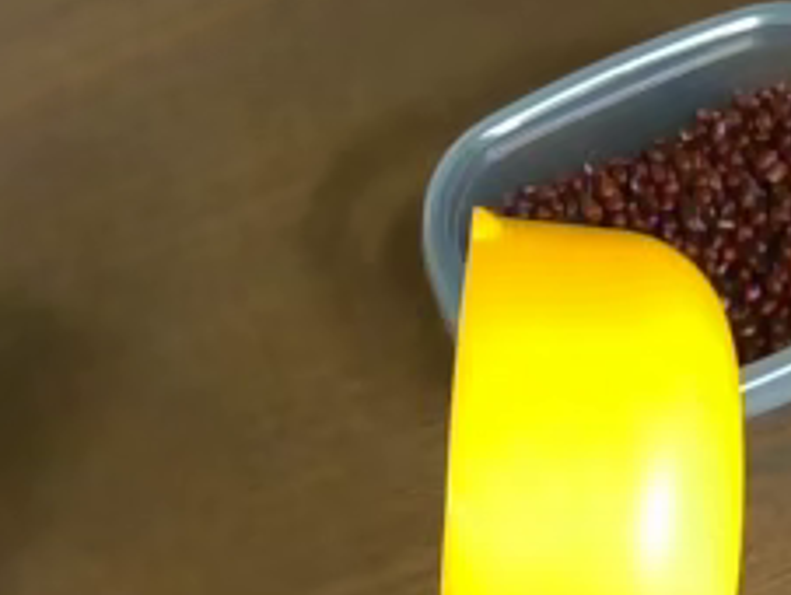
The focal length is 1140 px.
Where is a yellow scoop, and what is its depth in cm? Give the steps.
Position in the image: (593, 537)
Endpoints: (450, 483), (741, 499)
Apparent size = √((741 - 450)² + (499 - 483)²) = 291 px
Actual size ≈ 2.5 cm
Distance from the camera = focal length × actual size / apparent size = 1140 × 2.5 / 291 = 9.8 cm
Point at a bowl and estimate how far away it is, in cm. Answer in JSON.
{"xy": [617, 106], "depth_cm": 37.1}
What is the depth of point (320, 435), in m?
0.41
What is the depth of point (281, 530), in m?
0.39
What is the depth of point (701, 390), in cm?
9.9
